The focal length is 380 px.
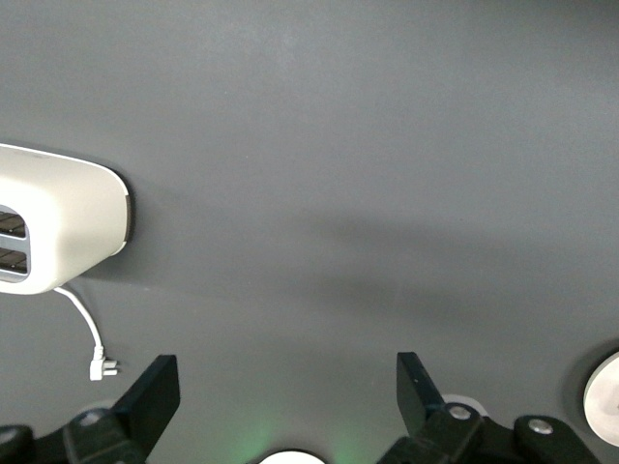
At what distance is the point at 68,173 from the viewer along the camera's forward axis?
453 mm

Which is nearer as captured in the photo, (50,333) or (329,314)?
(329,314)

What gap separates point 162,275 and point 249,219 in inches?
6.51

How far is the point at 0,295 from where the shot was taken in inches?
23.52

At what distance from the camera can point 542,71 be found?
460 millimetres

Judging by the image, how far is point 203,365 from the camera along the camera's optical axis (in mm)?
620

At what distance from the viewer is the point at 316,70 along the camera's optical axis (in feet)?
1.549

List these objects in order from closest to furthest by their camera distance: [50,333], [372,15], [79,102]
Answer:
[372,15] < [79,102] < [50,333]

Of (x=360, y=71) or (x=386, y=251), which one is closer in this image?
(x=360, y=71)

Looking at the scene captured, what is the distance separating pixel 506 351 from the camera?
0.584m

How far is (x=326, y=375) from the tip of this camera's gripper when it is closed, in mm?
480

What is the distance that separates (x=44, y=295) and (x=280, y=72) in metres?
0.507

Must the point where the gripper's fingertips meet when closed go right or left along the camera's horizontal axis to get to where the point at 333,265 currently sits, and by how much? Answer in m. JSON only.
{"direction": "right", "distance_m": 0.041}

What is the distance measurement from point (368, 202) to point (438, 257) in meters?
0.131

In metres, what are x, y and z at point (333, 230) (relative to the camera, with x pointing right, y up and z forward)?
(0.030, 0.008, 0.537)

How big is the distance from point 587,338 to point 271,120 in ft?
1.885

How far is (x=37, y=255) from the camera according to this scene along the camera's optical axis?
0.396 m

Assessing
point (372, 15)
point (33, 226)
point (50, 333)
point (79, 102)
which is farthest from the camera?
point (50, 333)

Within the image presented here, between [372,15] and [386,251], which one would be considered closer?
[372,15]

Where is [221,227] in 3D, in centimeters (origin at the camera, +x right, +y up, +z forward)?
(-13.1, 1.2, 54.3)

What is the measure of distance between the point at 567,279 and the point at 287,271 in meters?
0.409

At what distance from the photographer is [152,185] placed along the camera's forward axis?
0.529 m

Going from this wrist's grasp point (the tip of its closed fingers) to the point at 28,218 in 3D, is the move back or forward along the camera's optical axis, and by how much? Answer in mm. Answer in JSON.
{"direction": "forward", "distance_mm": 217}

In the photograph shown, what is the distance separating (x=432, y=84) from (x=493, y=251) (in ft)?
0.814

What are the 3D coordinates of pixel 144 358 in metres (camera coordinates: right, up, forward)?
(-0.280, -0.204, 0.622)

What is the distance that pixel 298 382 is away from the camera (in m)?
0.621

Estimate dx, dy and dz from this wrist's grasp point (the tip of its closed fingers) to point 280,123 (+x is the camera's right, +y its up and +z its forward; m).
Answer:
(-0.031, 0.211, 0.330)
